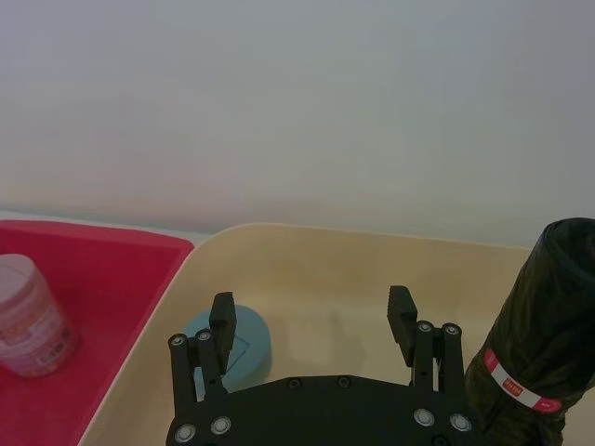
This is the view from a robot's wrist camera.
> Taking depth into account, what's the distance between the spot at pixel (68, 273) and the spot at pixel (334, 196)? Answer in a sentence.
The spot at pixel (334, 196) lies at a distance from the spot at pixel (68, 273) of about 240 mm.
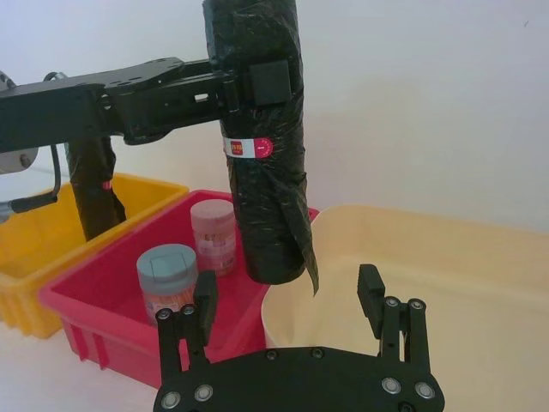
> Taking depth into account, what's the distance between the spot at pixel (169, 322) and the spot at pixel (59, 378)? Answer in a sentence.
The spot at pixel (59, 378) lies at a distance from the spot at pixel (169, 322) of about 214 mm.
